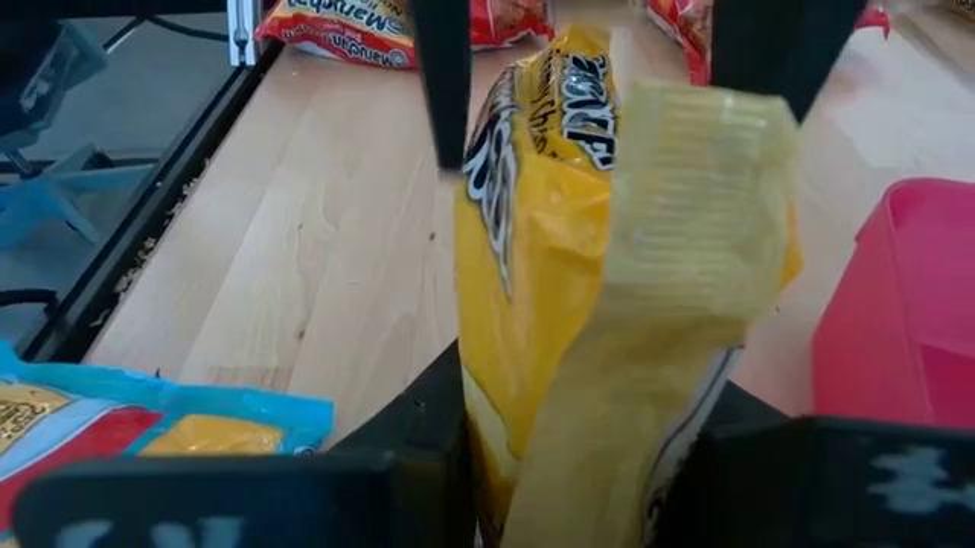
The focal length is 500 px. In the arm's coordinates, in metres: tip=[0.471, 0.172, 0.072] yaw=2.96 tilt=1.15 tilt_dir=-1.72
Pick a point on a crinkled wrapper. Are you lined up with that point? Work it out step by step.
Crinkled wrapper: pixel (610, 259)
Going straight down, the gripper lands at: (533, 360)
Offset right in the image: about 0.006 m
Offset up in the image: about -0.027 m, after correcting for the viewing angle (in raw pixels, the point is above the landing spot)
Image right, in the arm's axes = (cos(yaw), sin(yaw)) = (cos(2.96), sin(2.96)) = (-0.984, 0.181)
Image up, in the arm's axes = (-sin(yaw), cos(yaw)) = (-0.181, -0.984)
Move = offset right * image right + offset up * image up = 0.006 * (-0.984, 0.181) + (-0.027) * (-0.181, -0.984) = (-0.001, 0.028) m
New position = tip + move = (0.471, 0.172) + (-0.001, 0.028) = (0.470, 0.200) m
Length of the move = sqrt((-0.001)^2 + 0.028^2) = 0.028 m
Lined up (within 0.02 m)? 0.028 >= 0.02, so no
